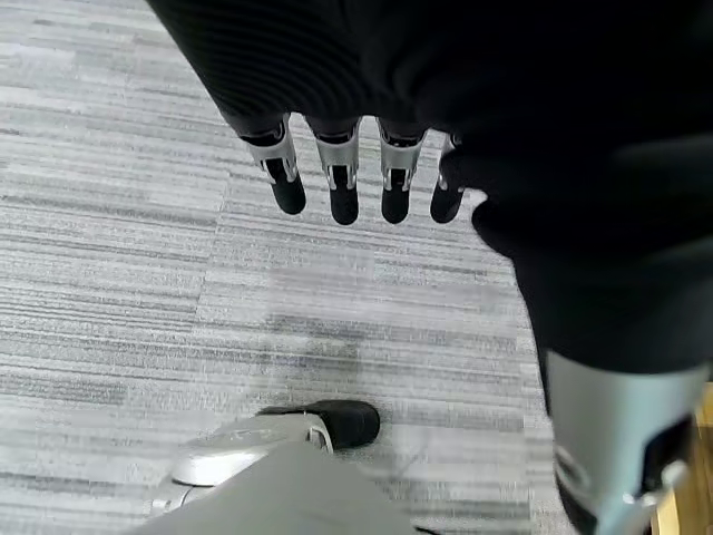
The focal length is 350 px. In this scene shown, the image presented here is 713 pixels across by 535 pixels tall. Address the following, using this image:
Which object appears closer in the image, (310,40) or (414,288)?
(310,40)

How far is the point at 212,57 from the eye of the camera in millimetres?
75

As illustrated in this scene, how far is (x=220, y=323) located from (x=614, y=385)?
55.9 centimetres

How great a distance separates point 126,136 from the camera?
640 mm

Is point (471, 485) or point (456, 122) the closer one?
point (456, 122)

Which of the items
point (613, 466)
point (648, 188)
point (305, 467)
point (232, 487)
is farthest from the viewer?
point (305, 467)

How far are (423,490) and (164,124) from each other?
77.6 centimetres

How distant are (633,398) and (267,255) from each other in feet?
1.895

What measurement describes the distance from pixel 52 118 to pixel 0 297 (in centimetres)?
34.1

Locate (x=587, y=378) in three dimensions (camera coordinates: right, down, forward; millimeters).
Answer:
(42, 17, 67)

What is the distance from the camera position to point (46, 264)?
0.547 m

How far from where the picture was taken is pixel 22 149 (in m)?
0.605

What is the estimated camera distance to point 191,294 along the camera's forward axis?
22.00 inches

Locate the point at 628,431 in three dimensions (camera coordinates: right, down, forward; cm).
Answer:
(5.1, 2.8, 6.7)

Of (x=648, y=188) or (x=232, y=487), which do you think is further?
(x=232, y=487)

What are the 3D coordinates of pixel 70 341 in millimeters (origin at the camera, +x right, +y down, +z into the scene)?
(-434, 80, 518)

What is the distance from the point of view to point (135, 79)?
0.689 meters

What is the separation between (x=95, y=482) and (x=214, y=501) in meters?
0.448

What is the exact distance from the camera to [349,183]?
0.181m

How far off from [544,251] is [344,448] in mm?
509

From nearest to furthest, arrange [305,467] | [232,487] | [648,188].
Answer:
[648,188], [232,487], [305,467]

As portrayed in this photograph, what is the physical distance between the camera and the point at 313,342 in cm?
55.7

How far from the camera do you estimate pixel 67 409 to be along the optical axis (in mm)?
491
